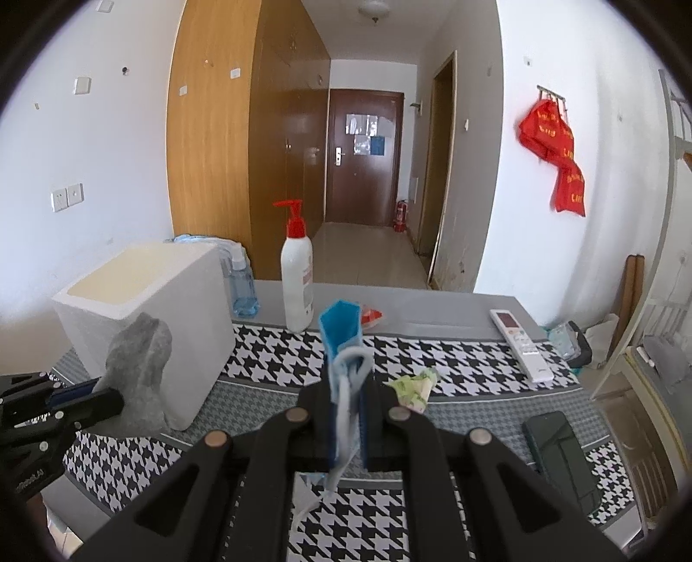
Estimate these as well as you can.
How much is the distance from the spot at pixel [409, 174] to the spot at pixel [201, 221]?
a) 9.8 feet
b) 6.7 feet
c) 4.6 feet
a
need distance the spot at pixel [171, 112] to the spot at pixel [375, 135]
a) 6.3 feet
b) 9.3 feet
b
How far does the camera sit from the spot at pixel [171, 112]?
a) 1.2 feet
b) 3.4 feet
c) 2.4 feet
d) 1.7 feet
b
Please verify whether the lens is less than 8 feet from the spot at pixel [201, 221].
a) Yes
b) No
a
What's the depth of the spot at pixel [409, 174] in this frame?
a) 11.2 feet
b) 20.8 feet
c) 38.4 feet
a
